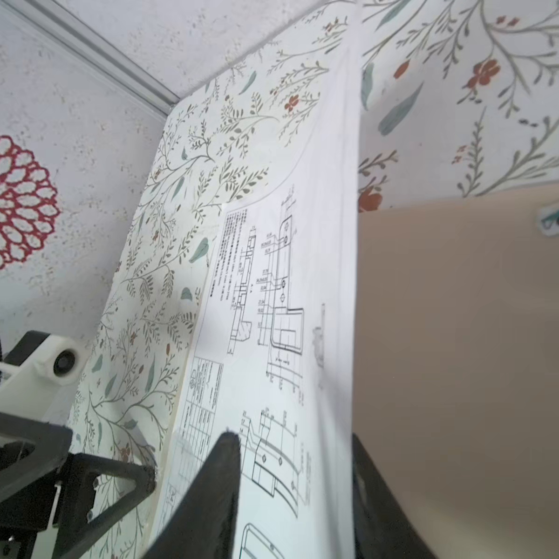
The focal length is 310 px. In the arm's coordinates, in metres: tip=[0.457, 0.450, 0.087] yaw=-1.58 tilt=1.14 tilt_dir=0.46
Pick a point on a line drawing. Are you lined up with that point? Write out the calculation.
Line drawing: at (252, 538)
Going straight down, the gripper lands at: (380, 447)
Gap right in the picture ≈ -0.078 m
Gap up in the picture ≈ -0.039 m
Picture right, in the arm's axes = (cos(yaw), sin(yaw)) = (cos(-1.58), sin(-1.58)) = (-0.009, -1.000)
Picture up, in the arm's axes = (-sin(yaw), cos(yaw)) = (1.000, -0.009)
Move = gap right * picture right + gap up * picture up = -0.078 * (-0.009, -1.000) + (-0.039) * (1.000, -0.009) = (-0.038, 0.078) m
New position = tip + move = (0.457, 0.450) + (-0.038, 0.078) = (0.419, 0.528) m
Length of the move = sqrt((-0.038)^2 + 0.078^2) = 0.087 m
Lined up (within 0.02 m)? 0.087 >= 0.02, so no
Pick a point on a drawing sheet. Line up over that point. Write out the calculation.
Drawing sheet: at (268, 381)
Going straight down, the gripper lands at: (380, 447)
Gap right in the picture ≈ -0.064 m
Gap up in the picture ≈ 0.032 m
Picture right, in the arm's axes = (cos(yaw), sin(yaw)) = (cos(-1.58), sin(-1.58)) = (-0.009, -1.000)
Picture up, in the arm's axes = (-sin(yaw), cos(yaw)) = (1.000, -0.009)
Move = gap right * picture right + gap up * picture up = -0.064 * (-0.009, -1.000) + 0.032 * (1.000, -0.009) = (0.033, 0.064) m
New position = tip + move = (0.457, 0.450) + (0.033, 0.064) = (0.490, 0.514) m
Length of the move = sqrt(0.033^2 + 0.064^2) = 0.072 m
Lined up before the move (within 0.02 m)? 0.072 >= 0.02, so no
